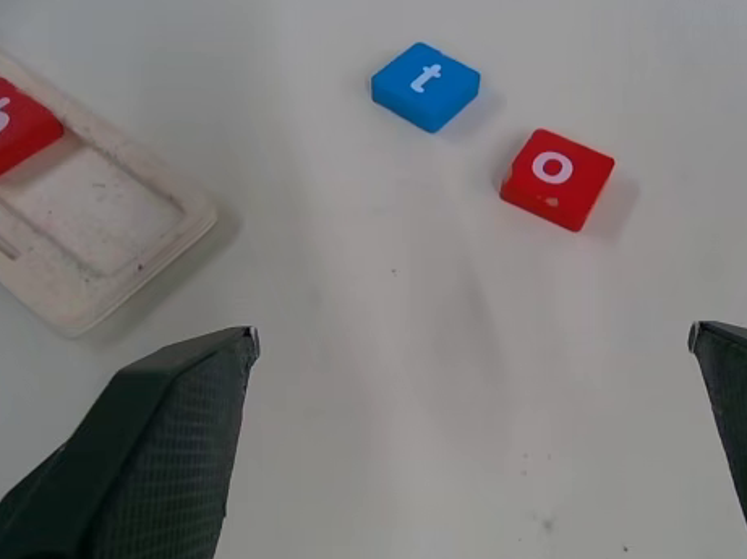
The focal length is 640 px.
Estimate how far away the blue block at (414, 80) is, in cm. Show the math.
True size ≈ 3.3 cm
Endpoints: (388, 66), (463, 107)
Apparent size = √((463 − 388)² + (107 − 66)²) = 85 px
Distance from the camera = focal length × true size ÷ apparent size = 640 × 3.3 ÷ 85 = 24.8 cm
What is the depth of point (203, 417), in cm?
8.1
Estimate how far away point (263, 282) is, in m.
0.204
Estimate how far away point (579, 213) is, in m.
0.214
